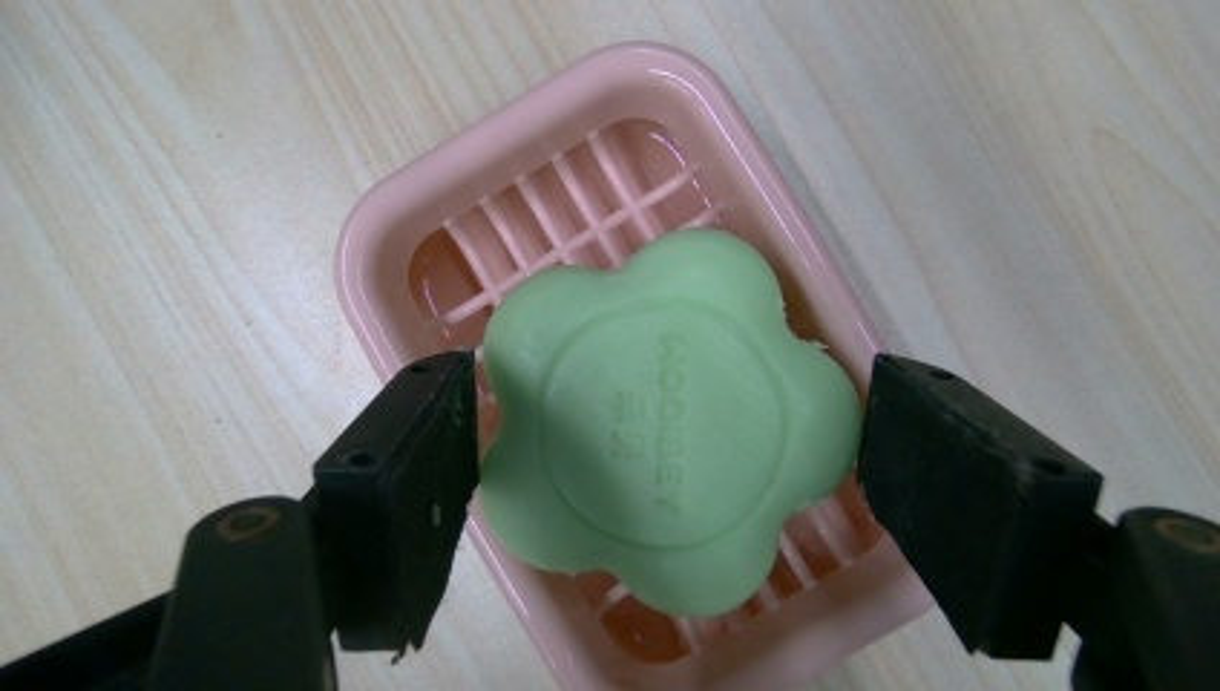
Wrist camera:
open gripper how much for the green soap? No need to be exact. About 0.06 m, judging by the image.
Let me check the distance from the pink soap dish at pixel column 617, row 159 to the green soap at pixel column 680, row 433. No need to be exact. Looks like 0.06 m.
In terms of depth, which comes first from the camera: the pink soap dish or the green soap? The green soap, it seems.
